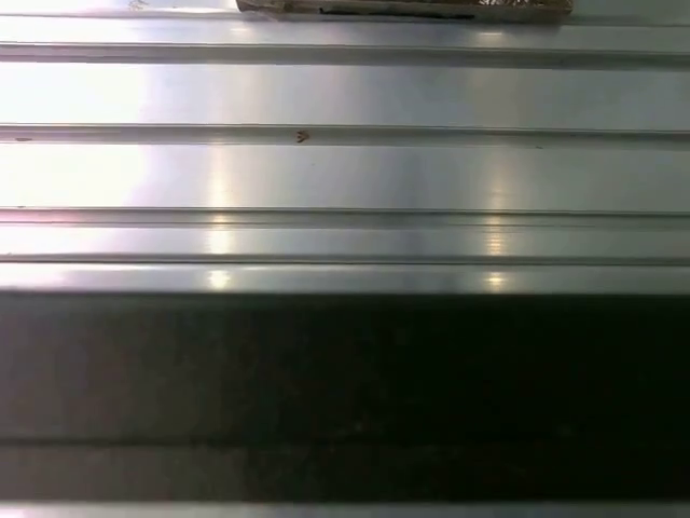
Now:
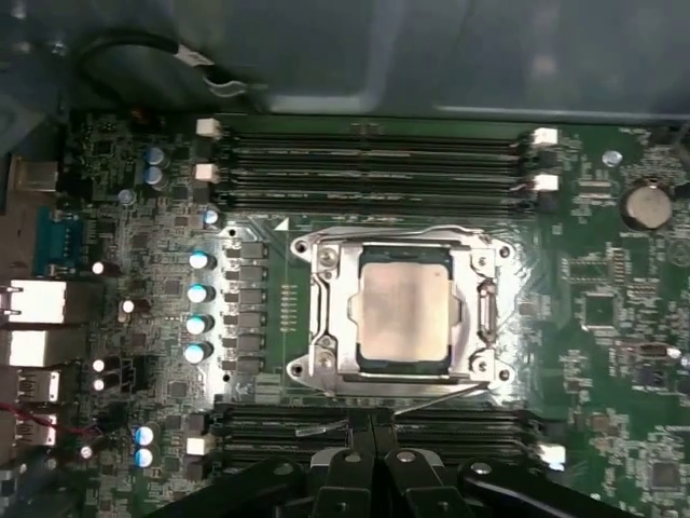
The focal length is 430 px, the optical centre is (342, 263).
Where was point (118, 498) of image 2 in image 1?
out of view
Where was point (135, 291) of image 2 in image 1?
out of view
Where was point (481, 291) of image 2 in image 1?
out of view
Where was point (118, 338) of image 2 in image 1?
out of view
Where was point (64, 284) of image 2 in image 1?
out of view
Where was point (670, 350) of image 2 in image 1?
out of view
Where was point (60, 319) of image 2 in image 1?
out of view
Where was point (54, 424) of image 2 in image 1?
out of view
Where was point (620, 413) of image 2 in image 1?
out of view
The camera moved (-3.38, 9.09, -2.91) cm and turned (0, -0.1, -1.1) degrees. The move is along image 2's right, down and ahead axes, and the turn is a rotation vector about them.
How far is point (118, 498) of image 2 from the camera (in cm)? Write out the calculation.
Same point in image 1: out of view, so can't triangulate
Depth ≈ 18.9 cm
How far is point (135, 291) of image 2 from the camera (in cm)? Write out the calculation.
Same point in image 1: out of view, so can't triangulate
Depth ≈ 19.5 cm
